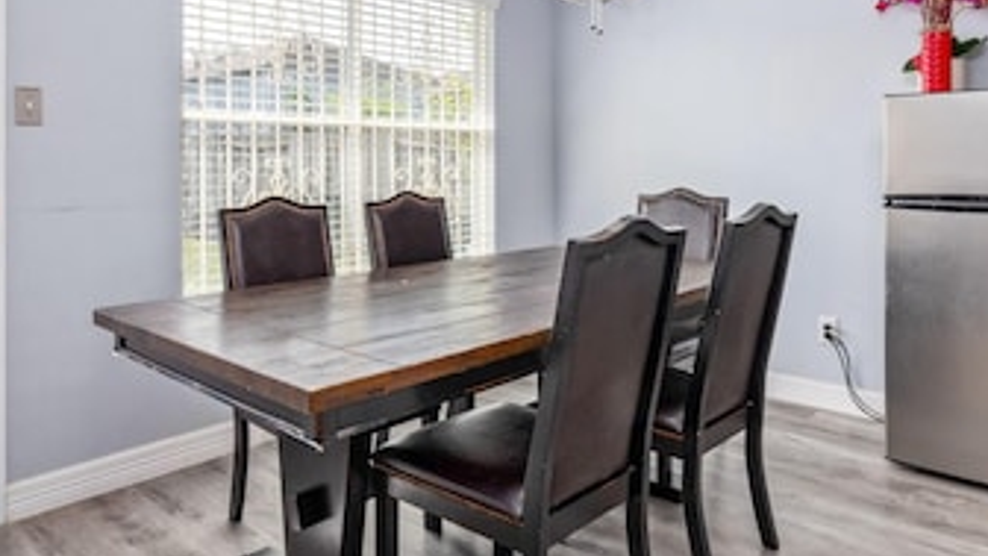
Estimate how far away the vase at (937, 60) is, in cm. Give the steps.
Edge pixels: (935, 28), (935, 93)
Real span: about 26.4 cm
Span in the image = 93 - 28 = 65 px
Focal length: about 770 px
Distance from the camera = focal length * real span / span in the image = 770 * 26.4 / 65 = 312.7 cm
